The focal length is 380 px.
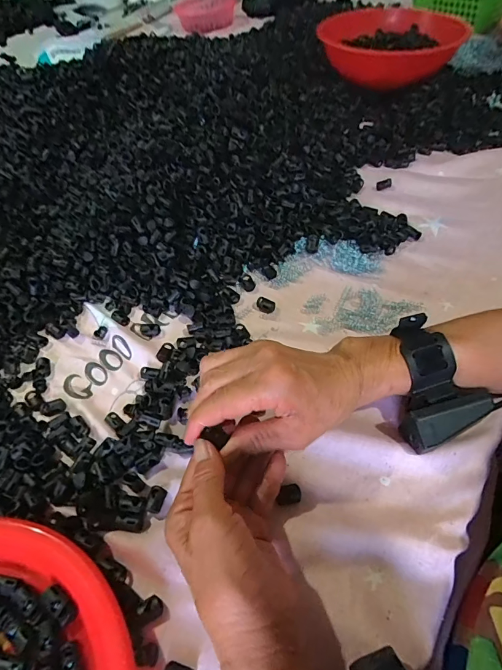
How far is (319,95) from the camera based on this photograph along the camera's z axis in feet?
2.148

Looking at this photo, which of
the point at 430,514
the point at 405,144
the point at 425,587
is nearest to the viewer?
the point at 425,587

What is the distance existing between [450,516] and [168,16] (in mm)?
1313

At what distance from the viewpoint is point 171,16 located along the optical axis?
106.0cm

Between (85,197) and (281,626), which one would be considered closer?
(281,626)

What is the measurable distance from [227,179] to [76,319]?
0.792 feet

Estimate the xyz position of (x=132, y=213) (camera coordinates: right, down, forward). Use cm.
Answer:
(-13.4, -13.5, 44.5)

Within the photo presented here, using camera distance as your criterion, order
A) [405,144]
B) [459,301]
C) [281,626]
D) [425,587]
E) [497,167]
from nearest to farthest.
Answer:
[281,626] → [425,587] → [459,301] → [497,167] → [405,144]

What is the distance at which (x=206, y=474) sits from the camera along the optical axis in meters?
0.239

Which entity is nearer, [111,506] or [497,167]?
[111,506]

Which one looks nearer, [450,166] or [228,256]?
[228,256]

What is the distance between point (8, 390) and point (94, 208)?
0.234 m

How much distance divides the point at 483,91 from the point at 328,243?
0.423 meters

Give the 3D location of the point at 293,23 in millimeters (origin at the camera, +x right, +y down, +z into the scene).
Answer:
(83, -594, 773)

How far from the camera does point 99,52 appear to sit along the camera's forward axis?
0.649m

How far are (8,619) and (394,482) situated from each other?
0.962ft

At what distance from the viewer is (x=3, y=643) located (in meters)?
0.239

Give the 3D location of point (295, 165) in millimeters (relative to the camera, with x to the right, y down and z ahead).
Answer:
(59, -217, 505)

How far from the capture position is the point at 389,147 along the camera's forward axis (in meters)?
0.571

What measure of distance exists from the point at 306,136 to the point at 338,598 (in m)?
0.552

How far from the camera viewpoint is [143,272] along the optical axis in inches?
17.28

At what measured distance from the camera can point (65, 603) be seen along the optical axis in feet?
0.813

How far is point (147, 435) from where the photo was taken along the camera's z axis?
0.330m
